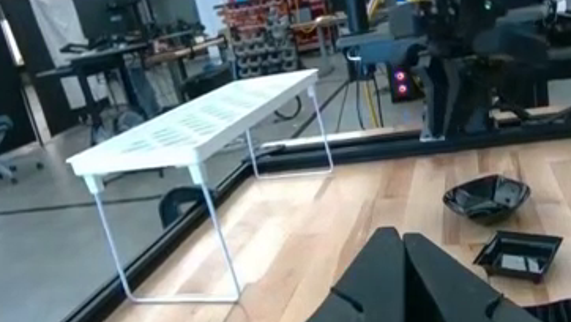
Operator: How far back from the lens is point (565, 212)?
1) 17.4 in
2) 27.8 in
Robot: 1) 17.4 in
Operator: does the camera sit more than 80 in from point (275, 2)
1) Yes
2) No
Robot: 1) Yes
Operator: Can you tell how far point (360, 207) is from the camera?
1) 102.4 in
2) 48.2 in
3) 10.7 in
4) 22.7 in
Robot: 4) 22.7 in
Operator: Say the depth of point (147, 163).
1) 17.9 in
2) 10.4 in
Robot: 1) 17.9 in
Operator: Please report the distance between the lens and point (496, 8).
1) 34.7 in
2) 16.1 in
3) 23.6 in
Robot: 2) 16.1 in
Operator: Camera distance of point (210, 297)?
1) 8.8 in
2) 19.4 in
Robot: 2) 19.4 in
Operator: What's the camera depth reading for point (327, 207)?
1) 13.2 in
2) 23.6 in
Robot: 2) 23.6 in
